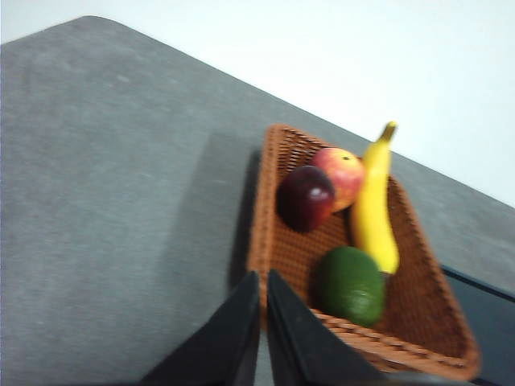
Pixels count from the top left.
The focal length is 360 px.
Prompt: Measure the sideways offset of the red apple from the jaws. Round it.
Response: 8 cm right

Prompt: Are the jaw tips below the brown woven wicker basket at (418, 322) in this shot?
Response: no

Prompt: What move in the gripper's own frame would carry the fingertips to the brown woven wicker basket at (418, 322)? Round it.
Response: 14 cm right; 15 cm down; 16 cm forward

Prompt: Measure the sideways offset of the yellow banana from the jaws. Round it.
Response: 12 cm right

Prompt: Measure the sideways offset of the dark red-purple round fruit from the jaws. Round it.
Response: 4 cm right

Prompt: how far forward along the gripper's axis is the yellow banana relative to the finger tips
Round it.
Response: ~26 cm

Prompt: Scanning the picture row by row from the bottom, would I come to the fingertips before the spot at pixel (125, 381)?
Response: no

